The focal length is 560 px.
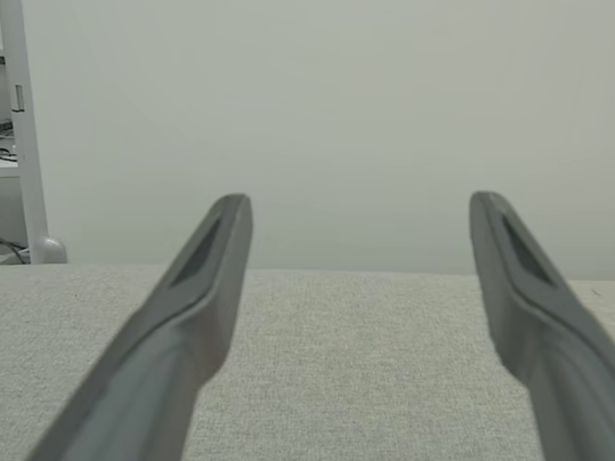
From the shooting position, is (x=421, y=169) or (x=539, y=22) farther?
(x=421, y=169)

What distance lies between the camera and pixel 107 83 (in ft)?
2.261

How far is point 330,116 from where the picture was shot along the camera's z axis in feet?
2.244

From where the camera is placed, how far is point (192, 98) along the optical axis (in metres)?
0.688

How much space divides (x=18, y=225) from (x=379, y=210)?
39.46 inches

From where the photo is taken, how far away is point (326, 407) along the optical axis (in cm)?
35.5

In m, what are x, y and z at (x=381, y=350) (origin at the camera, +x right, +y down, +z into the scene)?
(0.053, 0.085, 0.404)

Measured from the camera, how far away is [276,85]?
67.2 cm

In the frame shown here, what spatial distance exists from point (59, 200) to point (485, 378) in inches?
24.24

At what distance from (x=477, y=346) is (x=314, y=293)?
0.458 ft

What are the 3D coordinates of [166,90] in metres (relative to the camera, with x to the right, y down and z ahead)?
(-0.175, -0.175, 0.687)

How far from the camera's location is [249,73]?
0.668 m

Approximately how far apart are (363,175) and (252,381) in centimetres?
39.6

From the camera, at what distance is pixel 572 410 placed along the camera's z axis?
68 millimetres

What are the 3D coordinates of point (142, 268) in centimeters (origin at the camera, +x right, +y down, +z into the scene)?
(-15.6, 3.4, 54.0)

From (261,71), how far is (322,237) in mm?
236

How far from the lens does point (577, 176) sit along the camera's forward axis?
693mm

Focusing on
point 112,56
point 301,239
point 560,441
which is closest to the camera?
point 560,441

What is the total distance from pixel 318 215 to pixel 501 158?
24.7cm

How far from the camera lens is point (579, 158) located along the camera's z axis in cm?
68.2

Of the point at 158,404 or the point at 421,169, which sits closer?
the point at 158,404

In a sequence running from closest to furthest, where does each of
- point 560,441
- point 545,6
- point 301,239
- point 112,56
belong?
point 560,441 < point 545,6 < point 112,56 < point 301,239

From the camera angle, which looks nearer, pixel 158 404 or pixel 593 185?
pixel 158 404
